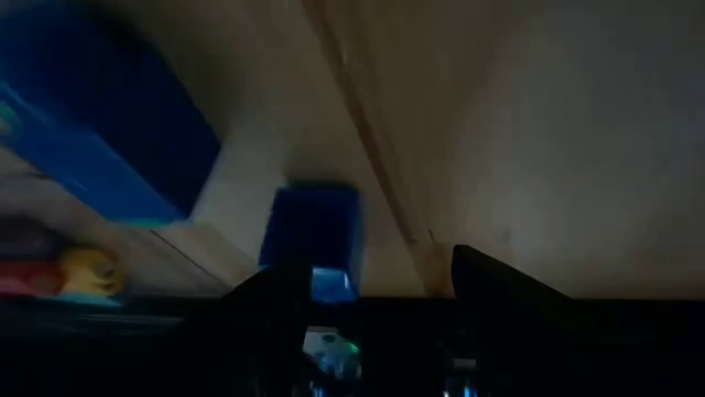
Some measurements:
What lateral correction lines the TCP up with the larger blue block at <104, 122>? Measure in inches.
Maybe 2.7 inches to the left.
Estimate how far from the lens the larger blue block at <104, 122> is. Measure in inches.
Somewhere near 3.3 inches.
